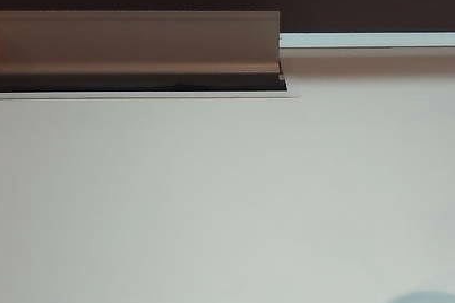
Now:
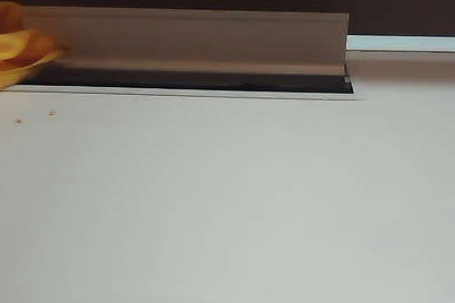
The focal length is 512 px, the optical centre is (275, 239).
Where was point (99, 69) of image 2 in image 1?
[26, 74]
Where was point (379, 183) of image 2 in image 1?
[312, 179]
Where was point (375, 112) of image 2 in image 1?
[308, 109]
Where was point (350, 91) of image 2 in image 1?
[284, 88]
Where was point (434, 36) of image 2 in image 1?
[364, 32]
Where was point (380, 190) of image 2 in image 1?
[313, 185]
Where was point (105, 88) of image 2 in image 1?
[33, 93]
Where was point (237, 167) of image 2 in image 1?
[169, 169]
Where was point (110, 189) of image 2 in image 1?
[37, 197]
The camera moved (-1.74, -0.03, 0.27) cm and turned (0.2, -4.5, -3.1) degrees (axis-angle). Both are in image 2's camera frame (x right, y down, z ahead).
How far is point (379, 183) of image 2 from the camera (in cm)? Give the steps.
Same point in image 1: (312, 179)
Lens distortion: small
Without the rotation = (312, 179) rotated by (-0.2, 4.5, 3.1) degrees = (356, 183)
Disparity in x = 356 − 379 = -23 px
Pixels from centre = 356 − 275 = 81 px
Depth = (focal length × move right − pixels from centre × move ahead) / disparity = (512 × (-1.74) − 81 × 0.27) / (-23) = (-890.88 − 21.87) / (-23) = -912.75 / (-23) = 39.7 cm
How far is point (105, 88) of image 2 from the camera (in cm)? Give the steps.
Same point in image 1: (33, 93)
Lens distortion: small
Without the rotation = (33, 93) rotated by (-0.2, 4.5, 3.1) degrees = (89, 88)
Disparity in x = 89 − 105 = -16 px
Pixels from centre = 89 − 275 = -186 px
Depth = (focal length × move right − pixels from centre × move ahead) / disparity = (512 × (-1.74) − (-186) × 0.27) / (-16) = (-890.88 − (-50.22)) / (-16) = -840.66 / (-16) = 52.5 cm
